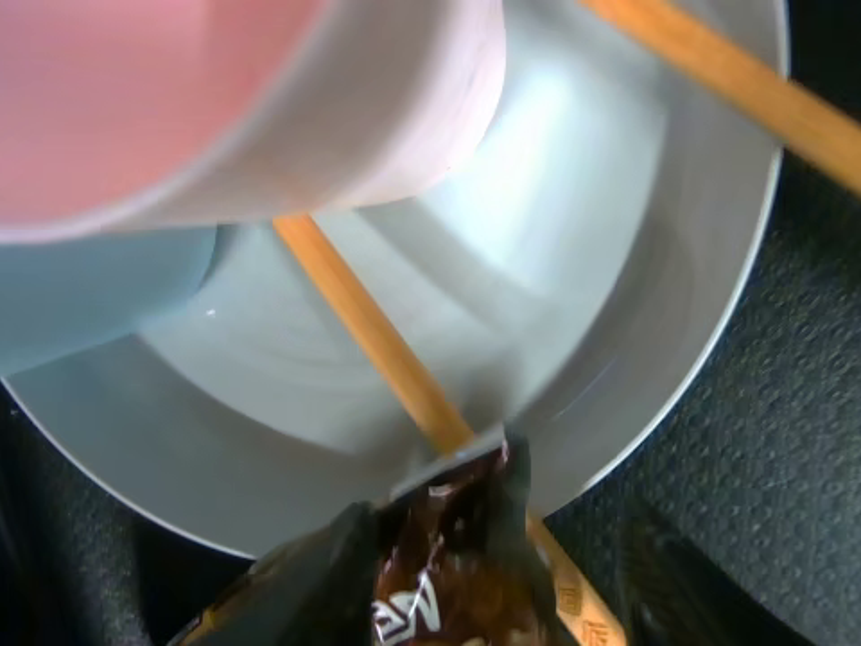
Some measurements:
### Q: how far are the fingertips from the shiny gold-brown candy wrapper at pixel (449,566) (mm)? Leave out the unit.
11

